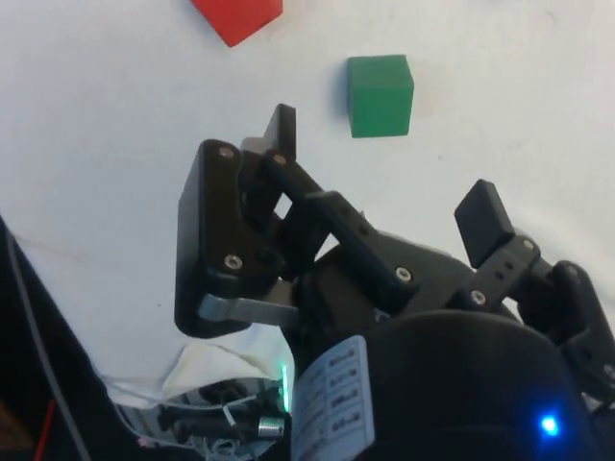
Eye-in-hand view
Input: Tell me the width of the green cube located at (381, 84) in the real world.
A: 1.0 inches
B: 2.0 inches
C: 0.5 inches
Output: B: 2.0 inches
